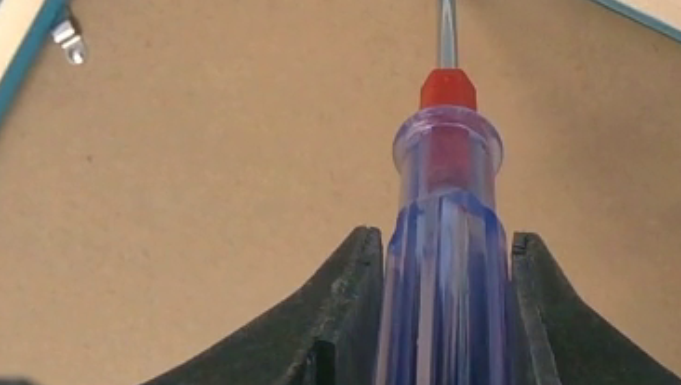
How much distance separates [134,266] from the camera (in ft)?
0.965

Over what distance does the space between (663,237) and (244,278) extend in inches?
5.41

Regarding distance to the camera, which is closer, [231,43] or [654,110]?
[654,110]

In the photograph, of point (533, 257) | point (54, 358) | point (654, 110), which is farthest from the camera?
point (54, 358)

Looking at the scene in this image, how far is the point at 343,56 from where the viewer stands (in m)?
0.275

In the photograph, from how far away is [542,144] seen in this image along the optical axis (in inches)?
9.91

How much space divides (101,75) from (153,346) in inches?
3.83

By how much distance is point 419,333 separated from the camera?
0.131 metres

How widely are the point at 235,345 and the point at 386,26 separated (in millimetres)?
191

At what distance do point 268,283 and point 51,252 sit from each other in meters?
0.082

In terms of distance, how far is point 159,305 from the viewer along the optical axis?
0.951 ft

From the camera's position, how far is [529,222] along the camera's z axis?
0.252 metres

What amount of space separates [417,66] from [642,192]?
84 millimetres

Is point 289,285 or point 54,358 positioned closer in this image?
point 289,285

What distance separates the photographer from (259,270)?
10.99 inches

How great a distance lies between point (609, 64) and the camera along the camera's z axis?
0.246 m

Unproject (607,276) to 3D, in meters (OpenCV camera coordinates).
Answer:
(0.083, 0.026, 0.243)

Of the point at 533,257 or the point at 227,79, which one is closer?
the point at 533,257

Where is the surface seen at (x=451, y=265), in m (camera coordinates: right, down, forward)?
(0.019, 0.012, 0.139)

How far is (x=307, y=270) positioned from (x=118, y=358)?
0.240ft

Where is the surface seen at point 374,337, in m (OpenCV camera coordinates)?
(0.006, 0.022, 0.124)

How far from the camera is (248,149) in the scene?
11.17 inches

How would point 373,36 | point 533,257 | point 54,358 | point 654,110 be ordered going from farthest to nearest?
point 54,358 > point 373,36 > point 654,110 > point 533,257
